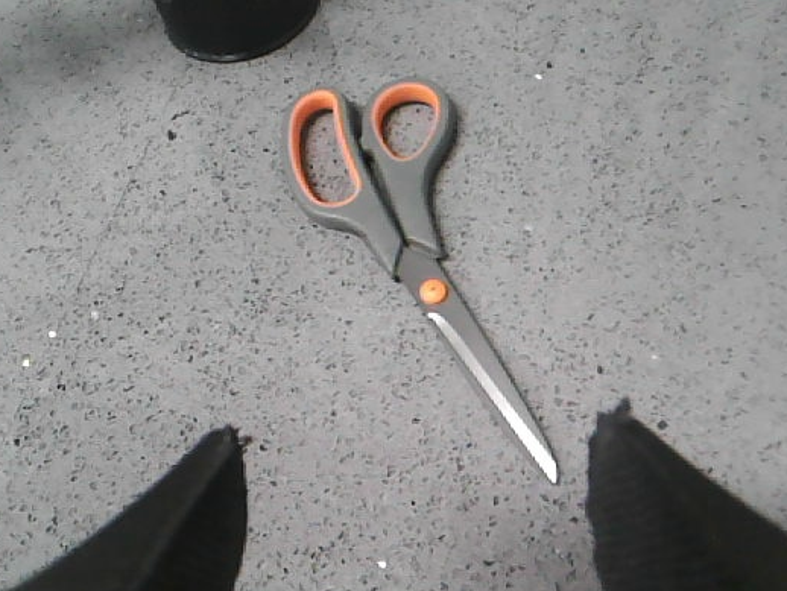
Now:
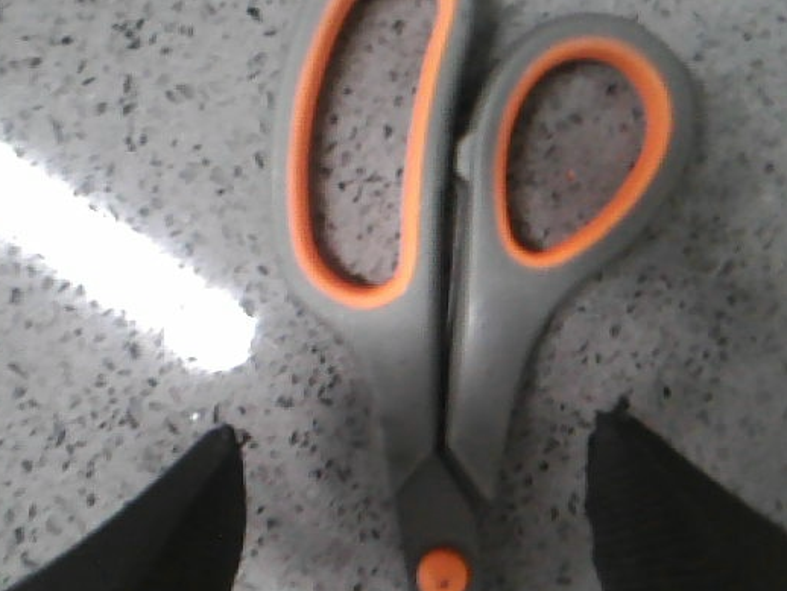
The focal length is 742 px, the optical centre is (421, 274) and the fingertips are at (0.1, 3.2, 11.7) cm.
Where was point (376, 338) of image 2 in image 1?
[355, 209]
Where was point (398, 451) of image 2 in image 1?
[386, 247]
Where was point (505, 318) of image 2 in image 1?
[405, 179]
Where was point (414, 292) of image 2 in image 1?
[365, 189]
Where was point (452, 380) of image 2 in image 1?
[395, 211]
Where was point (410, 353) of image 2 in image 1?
[372, 206]
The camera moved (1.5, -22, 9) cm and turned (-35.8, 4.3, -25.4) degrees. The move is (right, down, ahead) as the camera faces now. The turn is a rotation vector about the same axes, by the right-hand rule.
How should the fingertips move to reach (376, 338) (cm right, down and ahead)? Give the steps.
Match in image 1: (355, 209)
Lens distortion: small
With the camera's turn undone = (355, 209) rotated by (35.8, -4.3, 25.4) degrees = (442, -400)
Disparity in y = -400 - 338 = -738 px
Pixels from centre = -400 - 274 = -674 px
Depth = (focal length × move down - pixels from centre × move ahead) / disparity = (742 × (-22) - (-674) × 9) / (-738) = (-16324 - (-6066)) / (-738) = -10258 / (-738) = 13.9 cm
Right of the camera = (x - centre x) × depth / focal length = (376 - 421) × 13.9 / 742 = -0.8 cm
Down from the camera = (y - centre y) × depth / focal length = (338 - 274) × 13.9 / 742 = 1.2 cm
From the fingertips = (right, down, depth) - fingertips = (-0.8, 1.2, 13.9) - (0.1, 3.2, 11.7) = (-0.9, -2.0, 2.2) cm
If I closed now, would that point be between the fingertips? no
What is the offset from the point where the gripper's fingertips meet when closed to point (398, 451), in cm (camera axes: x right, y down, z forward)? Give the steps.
Match in image 1: (386, 247)
Lens distortion: small
With the camera's turn undone = (386, 247) rotated by (35.8, -4.3, 25.4) degrees = (456, -319)
Disparity in y = -319 - 451 = -770 px
Pixels from centre = -319 - 274 = -593 px
Depth = (focal length × move down - pixels from centre × move ahead) / disparity = (742 × (-22) - (-593) × 9) / (-770) = (-16324 - (-5337)) / (-770) = -10987 / (-770) = 14.3 cm
Right of the camera = (x - centre x) × depth / focal length = (398 - 421) × 14.3 / 742 = -0.4 cm
Down from the camera = (y - centre y) × depth / focal length = (451 - 274) × 14.3 / 742 = 3.4 cm
From the fingertips = (right, down, depth) - fingertips = (-0.4, 3.4, 14.3) - (0.1, 3.2, 11.7) = (-0.5, 0.2, 2.6) cm
If I closed now, would that point be between the fingertips? no
